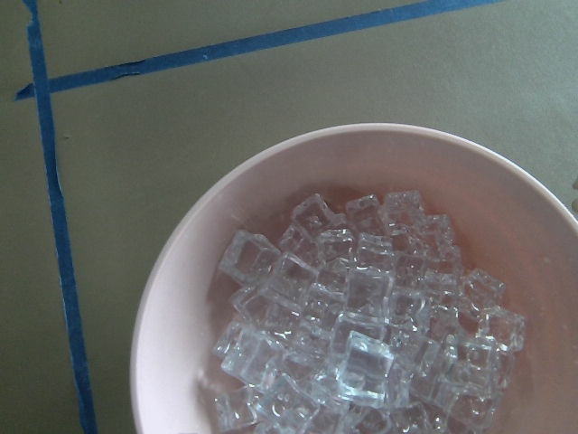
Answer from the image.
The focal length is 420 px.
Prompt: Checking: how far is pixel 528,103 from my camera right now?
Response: 276 millimeters

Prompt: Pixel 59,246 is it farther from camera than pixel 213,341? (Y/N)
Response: Y

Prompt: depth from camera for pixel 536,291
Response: 208 millimeters

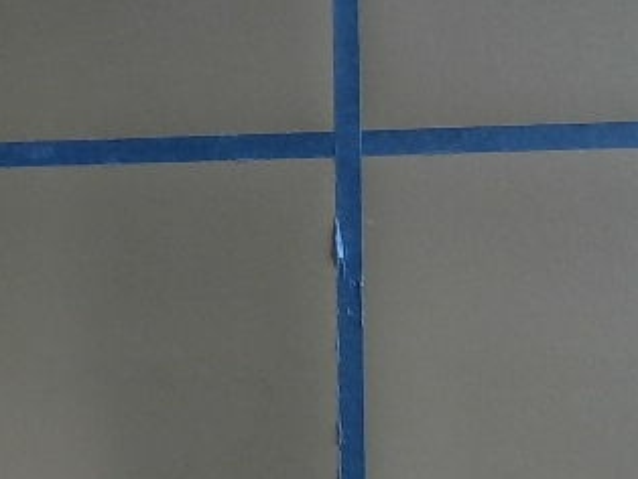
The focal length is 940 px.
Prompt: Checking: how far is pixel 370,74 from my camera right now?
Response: 362 millimeters

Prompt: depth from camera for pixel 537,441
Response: 347 millimeters

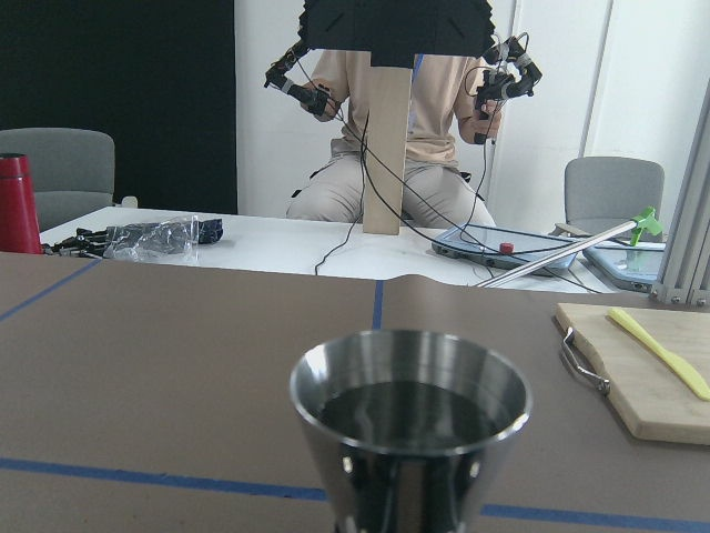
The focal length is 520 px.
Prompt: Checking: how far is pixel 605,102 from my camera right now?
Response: 2376 millimeters

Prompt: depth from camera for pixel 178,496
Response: 330 millimeters

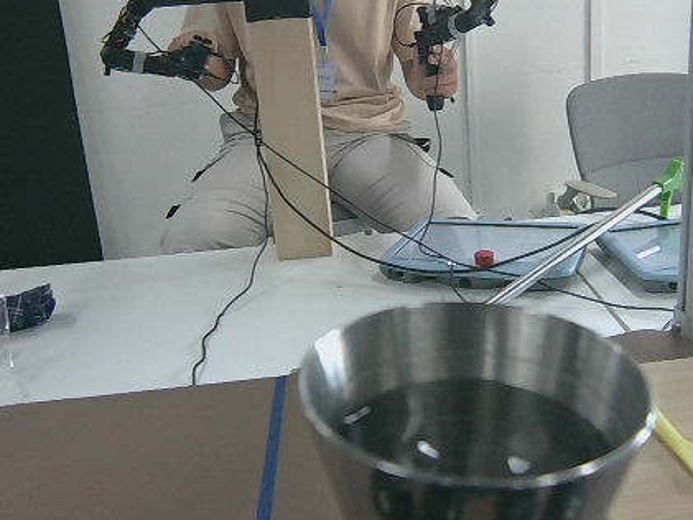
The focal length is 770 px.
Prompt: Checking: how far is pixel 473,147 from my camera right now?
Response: 2553 millimeters

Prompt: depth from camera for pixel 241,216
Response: 1455 millimeters

